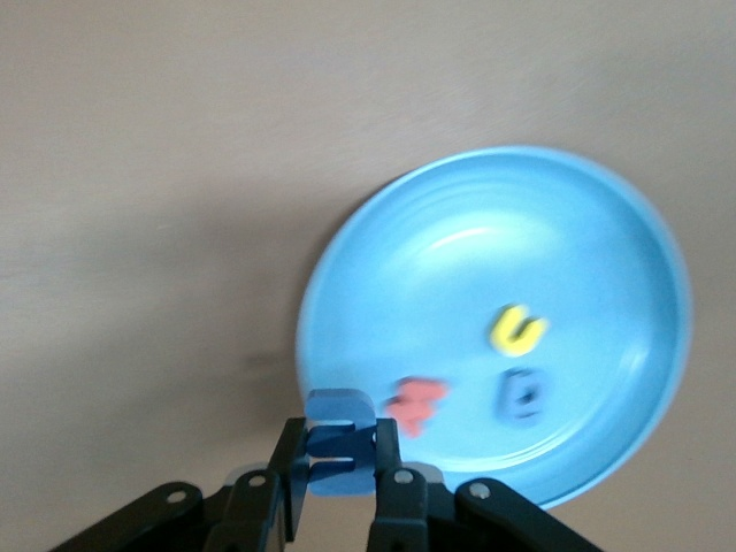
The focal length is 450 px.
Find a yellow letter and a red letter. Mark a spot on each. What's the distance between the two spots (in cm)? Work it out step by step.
Yellow letter: at (516, 332), depth: about 24.1 cm
Red letter: at (418, 403), depth: about 24.3 cm
Difference across the image: about 6.6 cm
Depth difference = 24.3 - 24.1 = 0.2 cm
Total distance = sqrt(difference across the image^2 + depth difference^2) = sqrt(6.6^2 + 0.2^2) = 6.6 cm
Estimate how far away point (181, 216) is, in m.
0.226
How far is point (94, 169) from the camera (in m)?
0.218
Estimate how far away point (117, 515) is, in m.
0.101
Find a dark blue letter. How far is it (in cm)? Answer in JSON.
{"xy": [521, 393], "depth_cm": 24.8}
